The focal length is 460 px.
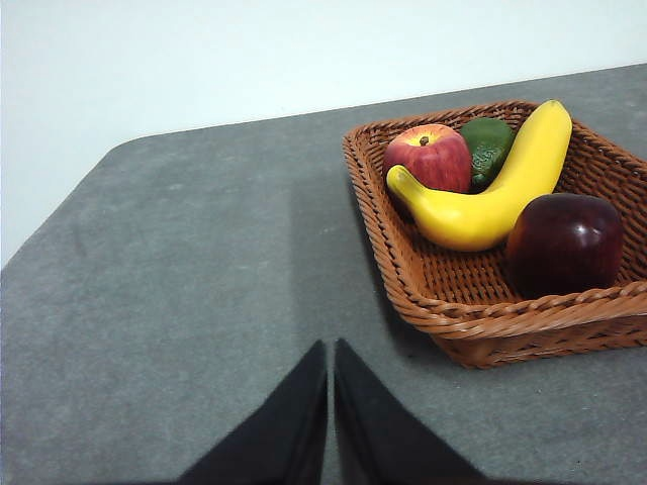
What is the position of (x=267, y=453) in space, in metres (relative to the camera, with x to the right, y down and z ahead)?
(-0.010, 0.033, 0.073)

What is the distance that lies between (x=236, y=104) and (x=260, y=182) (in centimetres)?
23.2

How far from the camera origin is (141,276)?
1.240 ft

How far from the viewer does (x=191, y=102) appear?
2.217 feet

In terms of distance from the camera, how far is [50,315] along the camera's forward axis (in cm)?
34.8

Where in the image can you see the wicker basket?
(425, 297)

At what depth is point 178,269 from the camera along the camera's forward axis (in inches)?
14.99

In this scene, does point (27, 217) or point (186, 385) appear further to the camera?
point (27, 217)

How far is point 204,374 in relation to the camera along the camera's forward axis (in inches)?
11.04

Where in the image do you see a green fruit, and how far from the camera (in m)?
(487,144), 0.380 m

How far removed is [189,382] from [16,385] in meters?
0.115

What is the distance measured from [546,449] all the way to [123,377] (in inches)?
9.46

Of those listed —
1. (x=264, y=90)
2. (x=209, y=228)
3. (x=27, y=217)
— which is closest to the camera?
(x=209, y=228)

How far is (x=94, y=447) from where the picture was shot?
246mm

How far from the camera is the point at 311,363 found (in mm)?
107

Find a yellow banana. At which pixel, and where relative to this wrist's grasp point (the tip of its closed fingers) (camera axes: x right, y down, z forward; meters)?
(495, 197), offset (0.112, -0.061, 0.193)

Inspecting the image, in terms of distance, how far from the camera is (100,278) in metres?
0.383

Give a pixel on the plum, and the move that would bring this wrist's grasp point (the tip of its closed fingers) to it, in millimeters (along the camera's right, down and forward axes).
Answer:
[565,244], offset (125, -29, 126)

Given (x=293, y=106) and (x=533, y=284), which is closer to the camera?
(x=533, y=284)

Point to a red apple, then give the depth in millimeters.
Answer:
(427, 156), 340 millimeters

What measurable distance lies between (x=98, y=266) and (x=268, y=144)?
0.285 meters

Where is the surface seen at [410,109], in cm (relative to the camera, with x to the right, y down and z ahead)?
(11.5, -19.3, 66.5)
